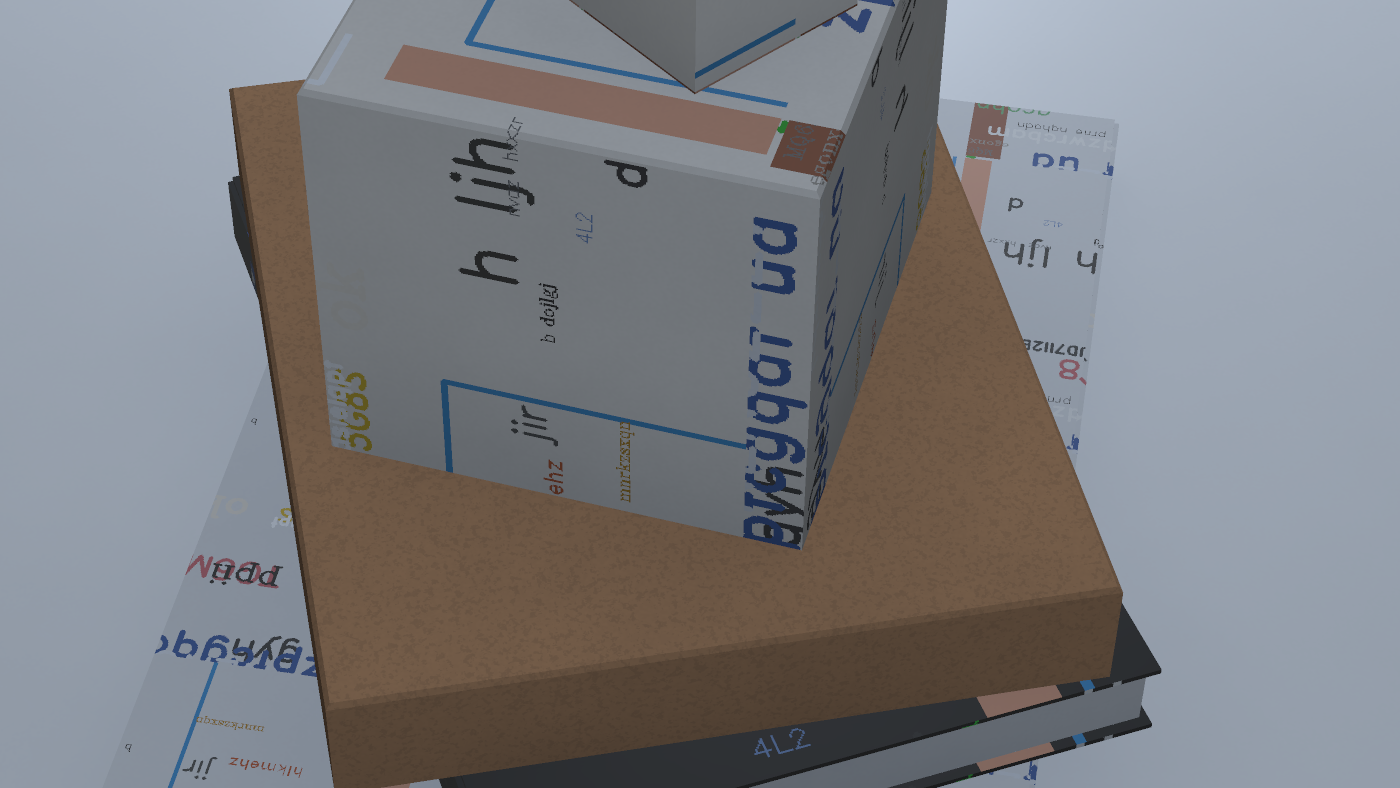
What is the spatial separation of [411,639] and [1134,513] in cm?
15.9

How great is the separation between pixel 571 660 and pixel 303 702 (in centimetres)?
6.5

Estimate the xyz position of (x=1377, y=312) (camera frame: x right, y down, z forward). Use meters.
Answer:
(0.136, -0.016, 0.638)

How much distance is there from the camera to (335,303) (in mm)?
509

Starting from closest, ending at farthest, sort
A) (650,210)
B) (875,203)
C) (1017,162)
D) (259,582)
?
(650,210) → (875,203) → (259,582) → (1017,162)

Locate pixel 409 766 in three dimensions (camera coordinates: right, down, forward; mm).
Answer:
(-47, 60, 509)

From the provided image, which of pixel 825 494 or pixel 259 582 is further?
pixel 259 582

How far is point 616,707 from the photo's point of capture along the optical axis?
509 millimetres

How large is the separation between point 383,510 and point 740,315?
0.077m

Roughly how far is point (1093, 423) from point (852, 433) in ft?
0.300

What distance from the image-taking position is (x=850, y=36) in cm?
49.0

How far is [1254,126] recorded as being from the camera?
0.678 metres

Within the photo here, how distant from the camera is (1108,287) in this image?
0.642 metres

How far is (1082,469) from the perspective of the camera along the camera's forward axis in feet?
1.988

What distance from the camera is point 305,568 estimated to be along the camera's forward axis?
51.6 cm

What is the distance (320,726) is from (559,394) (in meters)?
0.077

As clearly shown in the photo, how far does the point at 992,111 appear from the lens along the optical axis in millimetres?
658

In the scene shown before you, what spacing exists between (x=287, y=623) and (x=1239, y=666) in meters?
0.170

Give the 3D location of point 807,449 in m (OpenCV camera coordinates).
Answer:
(0.017, 0.009, 0.502)

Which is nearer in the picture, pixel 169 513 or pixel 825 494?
pixel 825 494

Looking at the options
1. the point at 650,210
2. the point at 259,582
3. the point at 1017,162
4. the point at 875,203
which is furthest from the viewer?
the point at 1017,162

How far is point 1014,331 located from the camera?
1.826 ft

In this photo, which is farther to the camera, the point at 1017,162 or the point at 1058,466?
the point at 1017,162
